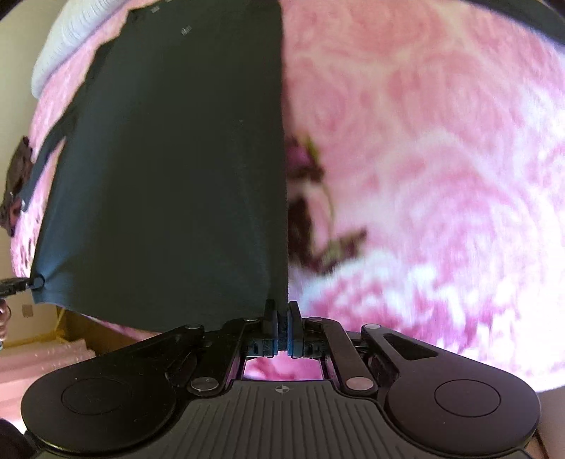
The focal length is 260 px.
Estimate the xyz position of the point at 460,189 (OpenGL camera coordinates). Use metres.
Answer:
(0.093, 0.030, -0.115)

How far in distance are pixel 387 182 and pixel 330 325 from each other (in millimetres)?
85

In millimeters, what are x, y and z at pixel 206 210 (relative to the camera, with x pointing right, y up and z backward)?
(-47, 21, -150)

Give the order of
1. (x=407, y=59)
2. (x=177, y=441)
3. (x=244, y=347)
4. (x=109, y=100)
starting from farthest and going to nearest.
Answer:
(x=109, y=100)
(x=407, y=59)
(x=244, y=347)
(x=177, y=441)

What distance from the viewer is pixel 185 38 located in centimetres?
16.4

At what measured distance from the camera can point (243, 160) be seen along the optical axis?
0.146 m

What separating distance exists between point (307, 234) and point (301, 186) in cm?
2.8

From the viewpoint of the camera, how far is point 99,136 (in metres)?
0.189

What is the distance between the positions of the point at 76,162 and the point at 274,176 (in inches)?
8.87

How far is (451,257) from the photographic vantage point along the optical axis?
118mm

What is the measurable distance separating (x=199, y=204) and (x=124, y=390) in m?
0.121

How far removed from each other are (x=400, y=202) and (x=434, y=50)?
11.0 centimetres

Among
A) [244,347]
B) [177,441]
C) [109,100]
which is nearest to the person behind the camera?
[177,441]

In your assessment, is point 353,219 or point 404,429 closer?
point 404,429

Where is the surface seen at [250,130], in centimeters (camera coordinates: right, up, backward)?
(-2.1, 6.9, -14.7)

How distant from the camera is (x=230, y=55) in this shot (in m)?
0.151

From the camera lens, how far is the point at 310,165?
149 millimetres

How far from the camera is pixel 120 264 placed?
0.550ft

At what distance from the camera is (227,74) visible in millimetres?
152

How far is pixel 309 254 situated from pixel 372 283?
39 millimetres

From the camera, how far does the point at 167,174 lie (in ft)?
0.522
